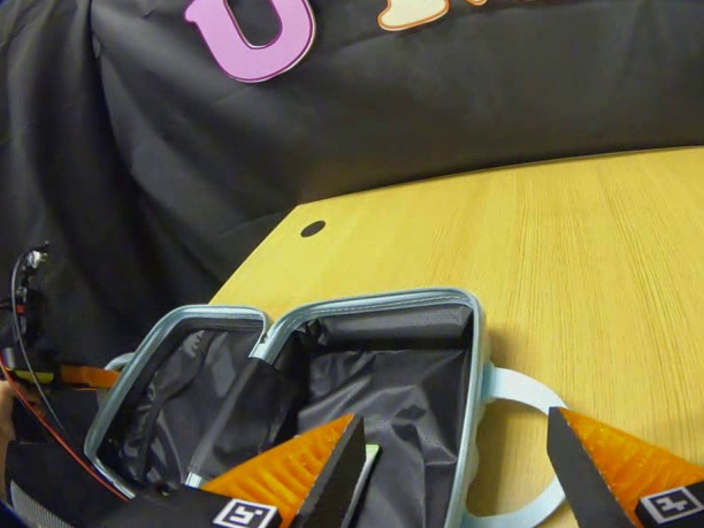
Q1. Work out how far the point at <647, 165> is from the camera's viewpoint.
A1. ~0.463 meters

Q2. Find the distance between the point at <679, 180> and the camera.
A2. ~0.398 meters

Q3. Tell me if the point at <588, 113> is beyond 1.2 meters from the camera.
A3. No

